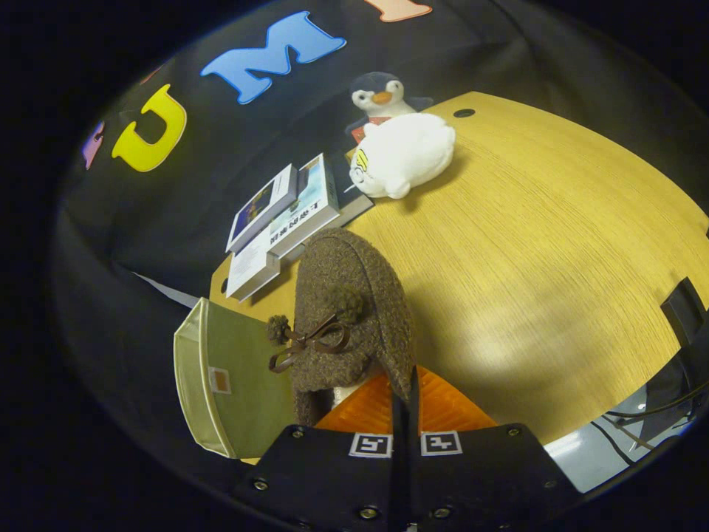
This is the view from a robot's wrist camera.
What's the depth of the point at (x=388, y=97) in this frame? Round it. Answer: 34 centimetres.
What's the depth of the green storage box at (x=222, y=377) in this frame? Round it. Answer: 25 centimetres.
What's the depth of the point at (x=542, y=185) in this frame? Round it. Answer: 24 centimetres.
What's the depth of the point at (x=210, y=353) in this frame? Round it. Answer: 26 centimetres.
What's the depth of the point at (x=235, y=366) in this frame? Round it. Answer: 28 centimetres.
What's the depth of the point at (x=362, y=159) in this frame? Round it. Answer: 37 centimetres.
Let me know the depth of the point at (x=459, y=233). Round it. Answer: 30 centimetres.
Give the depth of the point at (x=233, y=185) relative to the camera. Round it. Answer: 72 centimetres.
